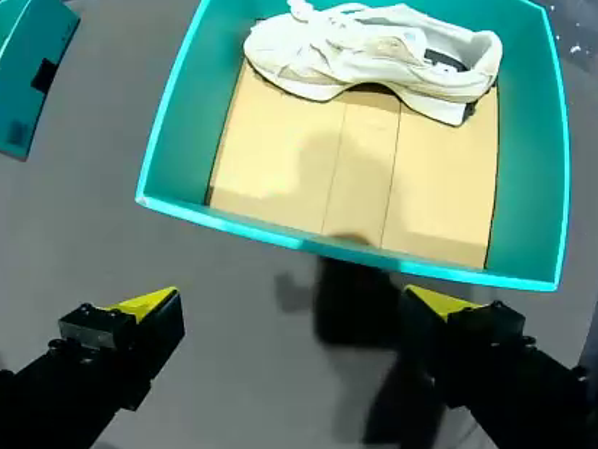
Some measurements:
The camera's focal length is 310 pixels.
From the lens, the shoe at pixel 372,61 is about 10.1 inches away.
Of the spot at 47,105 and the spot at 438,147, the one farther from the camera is the spot at 47,105.
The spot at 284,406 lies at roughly 13.8 inches from the camera.
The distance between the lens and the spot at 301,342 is 13.8 inches.
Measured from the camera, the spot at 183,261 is 14.4 inches away.
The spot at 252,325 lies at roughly 14.0 inches from the camera.
